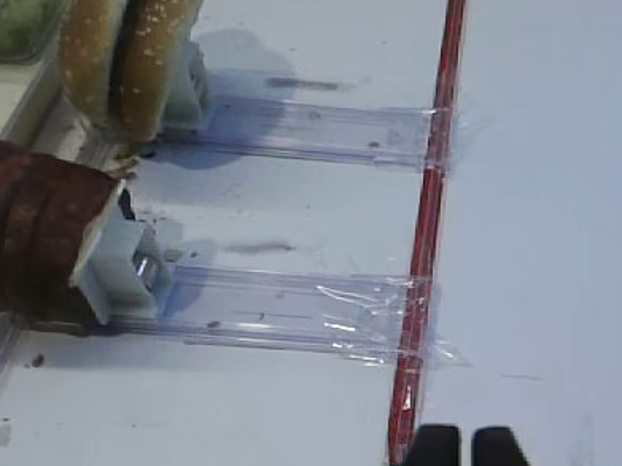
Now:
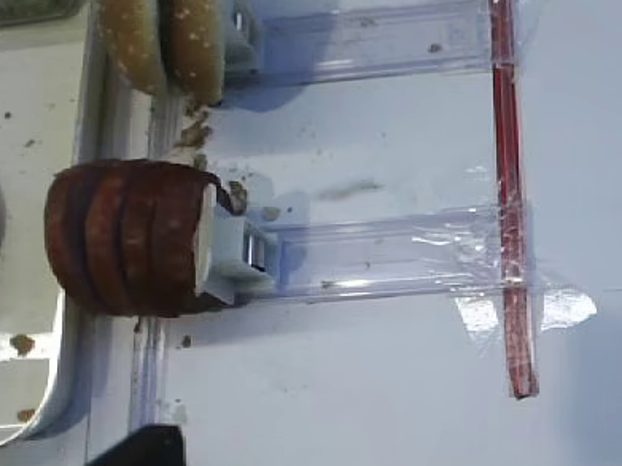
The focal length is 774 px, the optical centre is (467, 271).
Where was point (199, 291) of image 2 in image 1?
[73, 282]
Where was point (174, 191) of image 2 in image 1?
[81, 182]
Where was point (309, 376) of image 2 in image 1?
[166, 414]
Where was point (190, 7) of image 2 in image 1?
[152, 27]
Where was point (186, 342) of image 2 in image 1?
[39, 361]
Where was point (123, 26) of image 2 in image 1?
[83, 30]
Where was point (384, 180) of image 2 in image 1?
[298, 243]
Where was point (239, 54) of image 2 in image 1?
[186, 112]
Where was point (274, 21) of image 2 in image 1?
[227, 99]
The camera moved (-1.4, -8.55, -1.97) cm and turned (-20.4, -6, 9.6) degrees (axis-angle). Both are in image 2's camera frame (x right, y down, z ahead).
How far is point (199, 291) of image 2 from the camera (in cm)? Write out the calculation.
In image 1: (73, 282)
Lens distortion: small
Without the rotation = (73, 282) rotated by (20.4, 6, -9.6) degrees = (140, 64)
Shift in y = 64 - 291 = -227 px
Pixels from centre = 64 - 271 = -207 px
Depth = (focal length * move down - pixels from centre * move ahead) / shift = (774 * (-8.55) - (-207) * (-1.97)) / (-227) = (-6617.7 - 407.79) / (-227) = -7025.49 / (-227) = 30.9 cm
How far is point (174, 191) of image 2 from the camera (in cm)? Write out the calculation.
In image 1: (81, 182)
Lens distortion: small
Without the rotation = (81, 182) rotated by (20.4, 6, -9.6) degrees = (114, -43)
Shift in y = -43 - 191 = -234 px
Pixels from centre = -43 - 271 = -314 px
Depth = (focal length * move down - pixels from centre * move ahead) / shift = (774 * (-8.55) - (-314) * (-1.97)) / (-234) = (-6617.7 - 618.58) / (-234) = -7236.28 / (-234) = 30.9 cm
